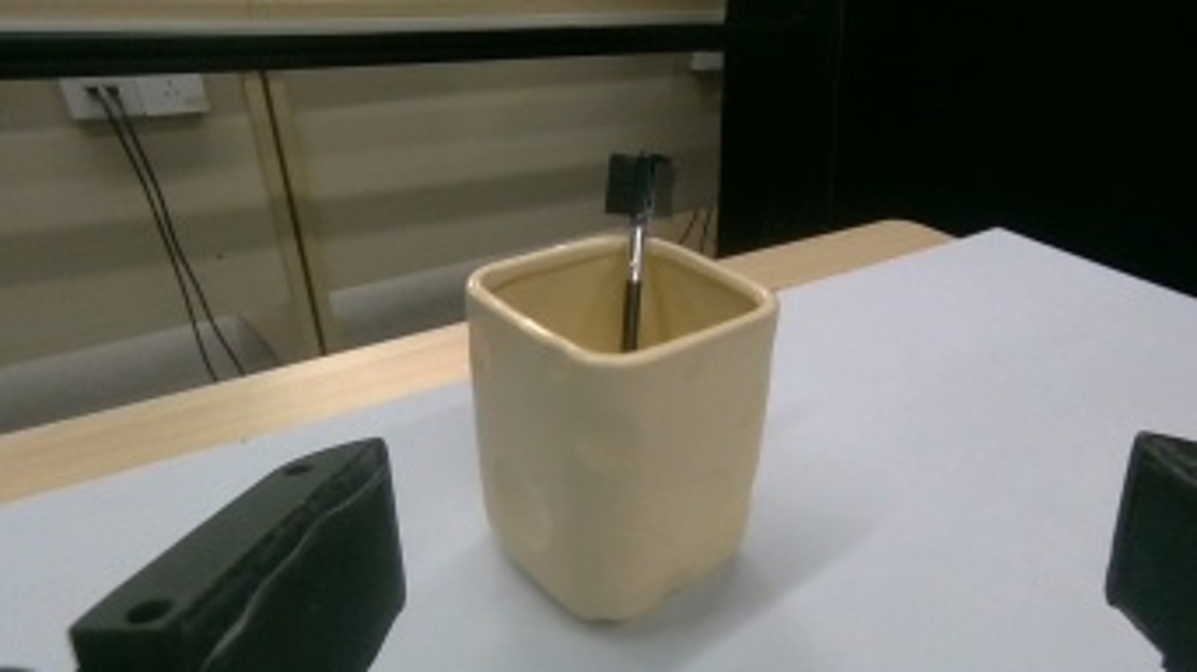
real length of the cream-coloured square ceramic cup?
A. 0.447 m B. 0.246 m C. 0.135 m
C
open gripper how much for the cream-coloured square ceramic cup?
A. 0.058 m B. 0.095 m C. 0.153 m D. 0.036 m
B
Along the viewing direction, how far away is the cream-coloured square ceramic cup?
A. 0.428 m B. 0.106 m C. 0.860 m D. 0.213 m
D
